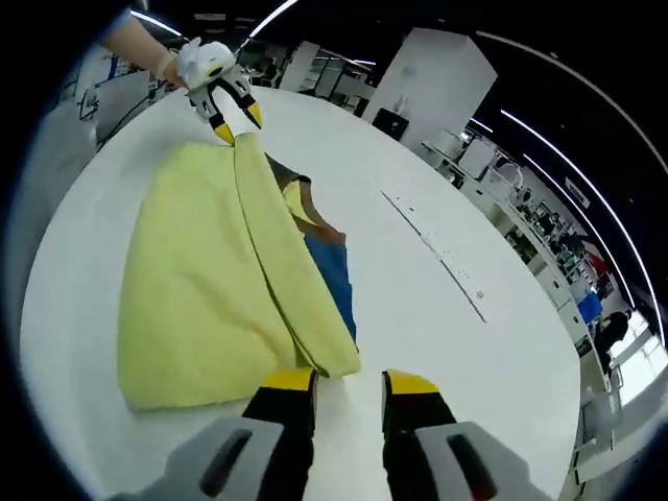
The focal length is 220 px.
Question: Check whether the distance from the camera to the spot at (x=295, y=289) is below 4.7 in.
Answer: No.

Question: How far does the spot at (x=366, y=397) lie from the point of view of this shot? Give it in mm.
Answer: 138 mm.

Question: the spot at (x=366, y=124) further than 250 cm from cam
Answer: No.

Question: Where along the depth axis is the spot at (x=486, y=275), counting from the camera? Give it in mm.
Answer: 368 mm.

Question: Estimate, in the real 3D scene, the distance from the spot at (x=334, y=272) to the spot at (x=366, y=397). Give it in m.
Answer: 0.109 m.

